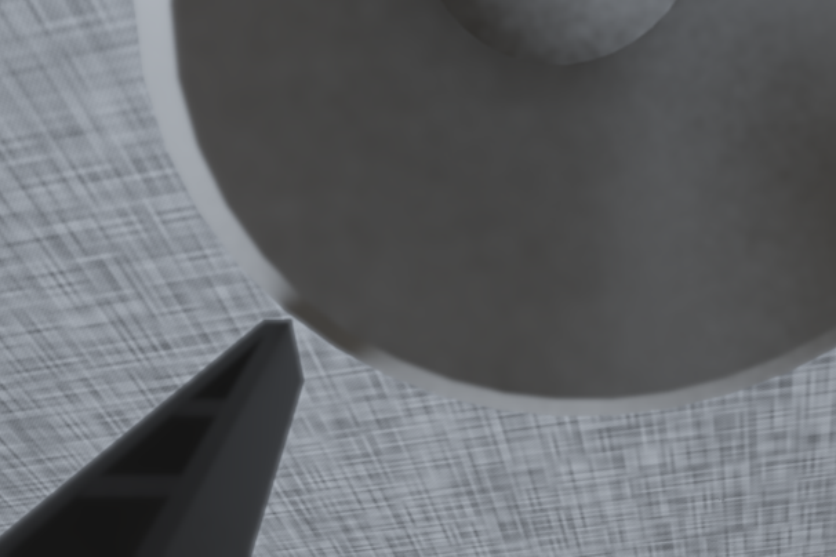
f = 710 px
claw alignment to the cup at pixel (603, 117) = Right: 0.3 in and up: 0.2 in
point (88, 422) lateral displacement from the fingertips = Left: 5.6 in
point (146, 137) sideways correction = Left: 3.8 in
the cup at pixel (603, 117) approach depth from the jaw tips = 2.5 in
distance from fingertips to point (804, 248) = 1.2 in
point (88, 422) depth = 8.7 in
